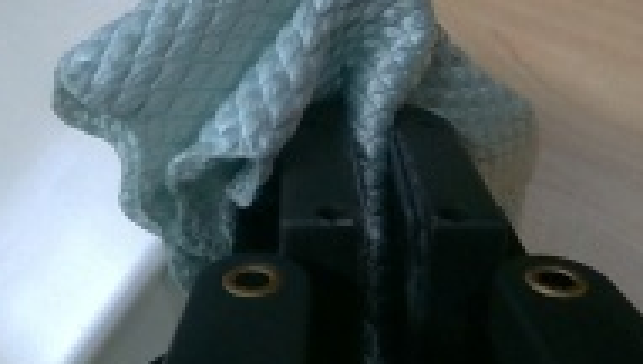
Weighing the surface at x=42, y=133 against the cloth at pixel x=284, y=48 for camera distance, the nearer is the cloth at pixel x=284, y=48.
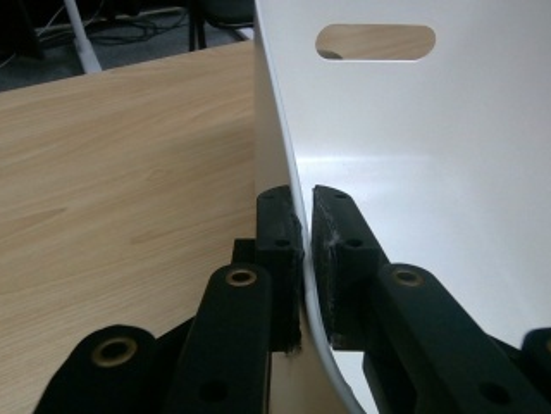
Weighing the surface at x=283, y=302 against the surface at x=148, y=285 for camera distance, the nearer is the surface at x=283, y=302.
